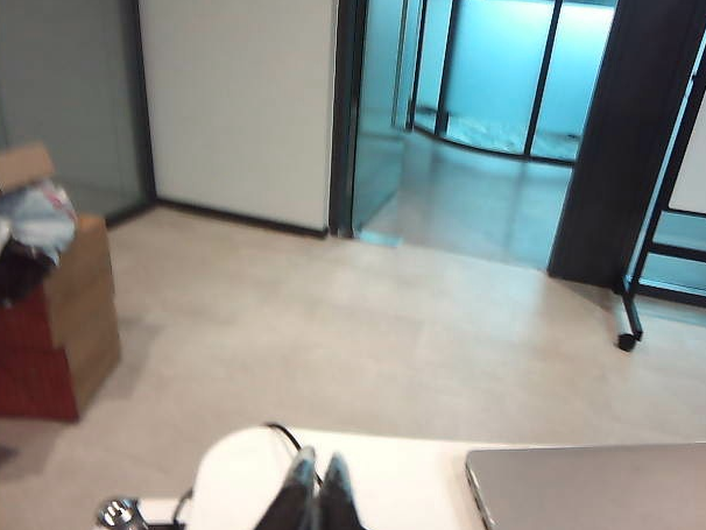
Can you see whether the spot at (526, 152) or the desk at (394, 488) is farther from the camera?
the spot at (526, 152)
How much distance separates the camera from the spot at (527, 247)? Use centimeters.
269.6 centimeters
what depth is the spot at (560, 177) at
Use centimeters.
398.8 centimeters
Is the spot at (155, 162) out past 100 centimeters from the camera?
yes
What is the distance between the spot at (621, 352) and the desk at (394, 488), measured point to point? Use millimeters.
1727 millimeters
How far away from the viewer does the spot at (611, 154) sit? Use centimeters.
210.4 centimeters
